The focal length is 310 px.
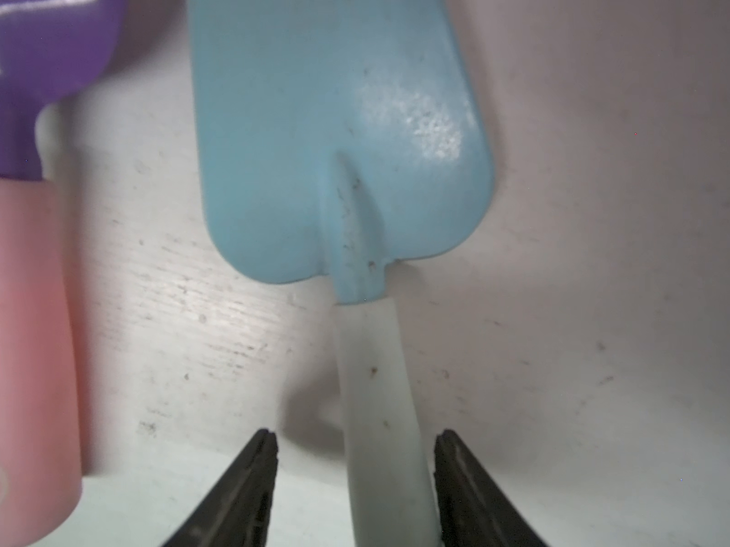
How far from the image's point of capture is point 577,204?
0.088 m

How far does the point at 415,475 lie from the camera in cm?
7.5

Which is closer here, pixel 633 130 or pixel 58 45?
pixel 58 45

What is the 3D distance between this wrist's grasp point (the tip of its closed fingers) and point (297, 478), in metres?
0.029

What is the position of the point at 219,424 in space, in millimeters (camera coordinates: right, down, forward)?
(-49, 48, 102)

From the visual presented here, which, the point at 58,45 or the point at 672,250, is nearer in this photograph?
the point at 58,45

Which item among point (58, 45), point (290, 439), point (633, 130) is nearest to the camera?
point (58, 45)

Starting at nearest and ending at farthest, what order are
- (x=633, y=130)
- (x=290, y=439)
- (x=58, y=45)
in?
1. (x=58, y=45)
2. (x=633, y=130)
3. (x=290, y=439)

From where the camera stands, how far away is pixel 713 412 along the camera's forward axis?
0.338ft

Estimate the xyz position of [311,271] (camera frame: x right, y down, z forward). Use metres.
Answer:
(-0.015, -0.001, 0.084)

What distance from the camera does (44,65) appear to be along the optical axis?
64 mm

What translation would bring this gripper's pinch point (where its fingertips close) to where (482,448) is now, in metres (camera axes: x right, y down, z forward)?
(0.043, 0.005, 0.010)

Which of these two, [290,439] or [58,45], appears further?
[290,439]

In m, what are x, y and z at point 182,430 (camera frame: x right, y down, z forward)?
(-0.062, 0.050, 0.102)

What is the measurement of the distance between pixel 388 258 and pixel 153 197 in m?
0.067

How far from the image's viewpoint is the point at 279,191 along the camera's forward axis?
0.259 ft

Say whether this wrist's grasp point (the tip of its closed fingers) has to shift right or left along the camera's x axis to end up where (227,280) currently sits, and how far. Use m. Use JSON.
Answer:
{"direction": "left", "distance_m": 0.037}

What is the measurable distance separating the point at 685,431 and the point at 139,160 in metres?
0.183

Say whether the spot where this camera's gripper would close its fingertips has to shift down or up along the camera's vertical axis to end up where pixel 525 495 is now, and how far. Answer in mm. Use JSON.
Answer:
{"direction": "down", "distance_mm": 22}

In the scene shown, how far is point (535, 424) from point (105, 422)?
144 mm

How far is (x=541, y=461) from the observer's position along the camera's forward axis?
107 mm

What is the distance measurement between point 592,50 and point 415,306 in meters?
0.075

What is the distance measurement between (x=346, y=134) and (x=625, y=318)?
95 mm

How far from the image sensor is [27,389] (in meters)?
0.076

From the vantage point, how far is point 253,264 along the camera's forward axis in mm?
83

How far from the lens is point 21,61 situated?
0.063 meters

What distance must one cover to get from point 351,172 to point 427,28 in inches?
1.36
